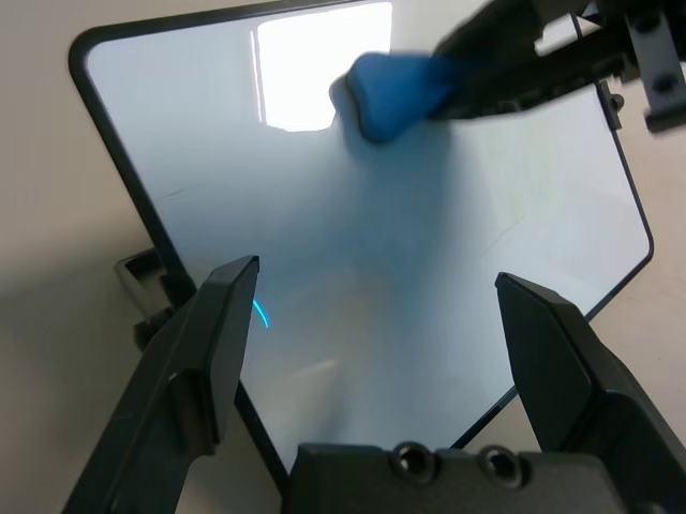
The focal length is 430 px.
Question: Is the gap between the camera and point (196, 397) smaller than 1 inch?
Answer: no

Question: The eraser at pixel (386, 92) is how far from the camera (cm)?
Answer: 18.1 centimeters

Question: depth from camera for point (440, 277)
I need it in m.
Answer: 0.206 meters

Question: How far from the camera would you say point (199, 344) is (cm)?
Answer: 8.2 centimeters

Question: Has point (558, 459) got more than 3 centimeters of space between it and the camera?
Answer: yes

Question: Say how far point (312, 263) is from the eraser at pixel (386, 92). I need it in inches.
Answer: 3.2 inches

